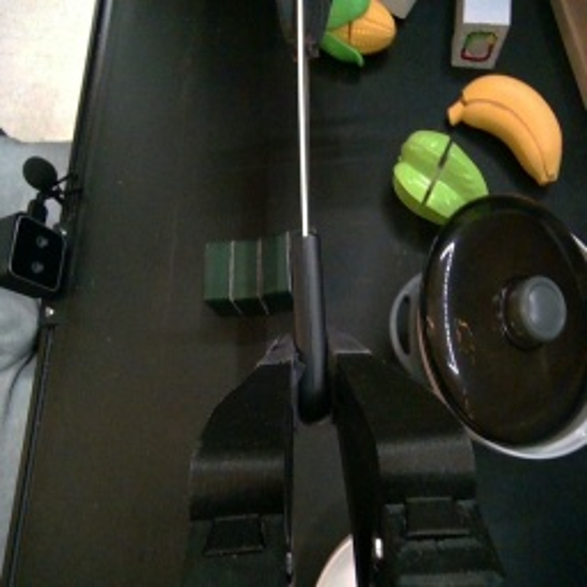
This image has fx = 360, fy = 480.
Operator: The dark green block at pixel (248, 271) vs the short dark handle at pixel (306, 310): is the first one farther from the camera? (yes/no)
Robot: Yes
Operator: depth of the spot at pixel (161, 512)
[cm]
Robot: 24.1
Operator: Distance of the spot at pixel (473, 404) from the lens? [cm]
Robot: 17.6
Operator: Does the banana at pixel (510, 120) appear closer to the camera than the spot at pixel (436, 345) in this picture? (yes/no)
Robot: No
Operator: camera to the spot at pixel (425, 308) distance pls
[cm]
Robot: 18.7
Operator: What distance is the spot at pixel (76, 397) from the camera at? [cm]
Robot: 26.6
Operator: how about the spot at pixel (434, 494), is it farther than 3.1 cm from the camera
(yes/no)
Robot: Yes
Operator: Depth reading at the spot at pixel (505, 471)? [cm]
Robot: 22.9
